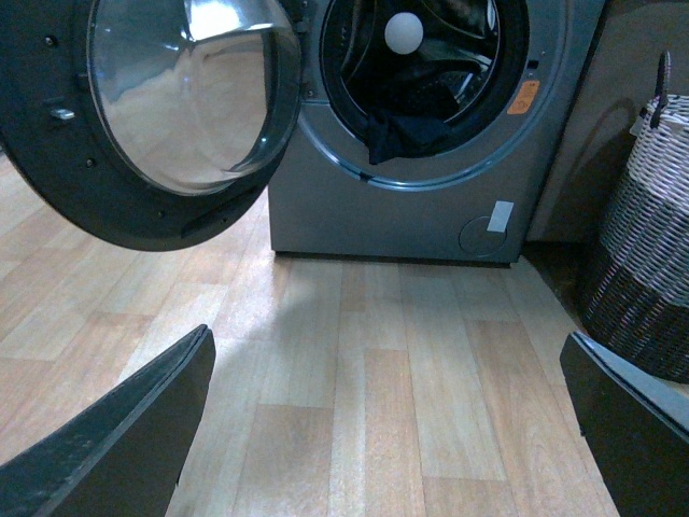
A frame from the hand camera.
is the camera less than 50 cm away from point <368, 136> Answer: No.
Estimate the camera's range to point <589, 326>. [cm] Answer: It's 95.8 cm away.
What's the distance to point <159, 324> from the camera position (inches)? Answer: 34.2 in, roughly.
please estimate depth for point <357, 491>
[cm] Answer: I'd say 61.4 cm.
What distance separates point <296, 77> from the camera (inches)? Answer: I'd estimate 31.1 in.
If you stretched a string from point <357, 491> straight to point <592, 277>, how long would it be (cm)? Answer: ~70.9 cm
